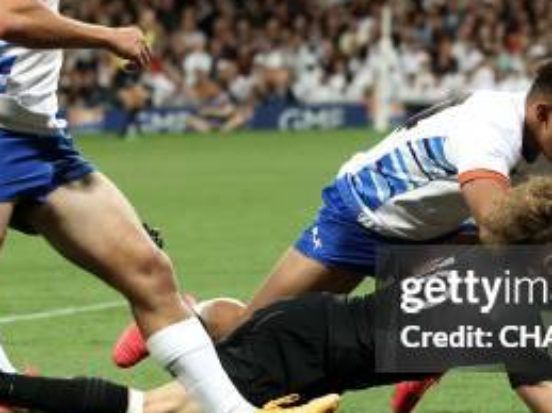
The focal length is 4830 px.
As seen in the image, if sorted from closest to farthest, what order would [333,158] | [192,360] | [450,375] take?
[192,360] → [450,375] → [333,158]

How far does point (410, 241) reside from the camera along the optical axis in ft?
59.6

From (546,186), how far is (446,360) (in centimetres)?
121

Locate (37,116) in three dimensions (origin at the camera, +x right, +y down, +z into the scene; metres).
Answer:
(-0.79, -0.30, 16.01)

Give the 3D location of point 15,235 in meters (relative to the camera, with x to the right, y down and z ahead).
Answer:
(-2.15, 0.24, 39.90)

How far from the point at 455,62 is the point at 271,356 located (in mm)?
58074

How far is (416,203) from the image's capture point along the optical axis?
701 inches

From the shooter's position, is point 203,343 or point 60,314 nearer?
point 203,343

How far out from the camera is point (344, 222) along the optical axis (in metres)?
18.5

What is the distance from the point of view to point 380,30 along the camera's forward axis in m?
76.1

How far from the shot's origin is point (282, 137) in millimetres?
69057

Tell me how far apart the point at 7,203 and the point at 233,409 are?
3.30 feet

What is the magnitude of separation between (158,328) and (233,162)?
41.0 meters

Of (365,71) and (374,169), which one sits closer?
(374,169)

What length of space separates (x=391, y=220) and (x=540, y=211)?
2.34m

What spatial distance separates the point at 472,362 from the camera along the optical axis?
16.8 meters

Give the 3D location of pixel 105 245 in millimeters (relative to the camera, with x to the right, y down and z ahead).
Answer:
(-562, 130, 15898)

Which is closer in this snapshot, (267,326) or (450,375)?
(267,326)

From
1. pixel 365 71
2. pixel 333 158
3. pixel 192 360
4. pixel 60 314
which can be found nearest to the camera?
pixel 192 360

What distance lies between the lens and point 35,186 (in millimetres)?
15857

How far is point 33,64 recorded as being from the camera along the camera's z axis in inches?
632

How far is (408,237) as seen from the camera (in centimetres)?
1811

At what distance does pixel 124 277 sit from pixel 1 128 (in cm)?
64
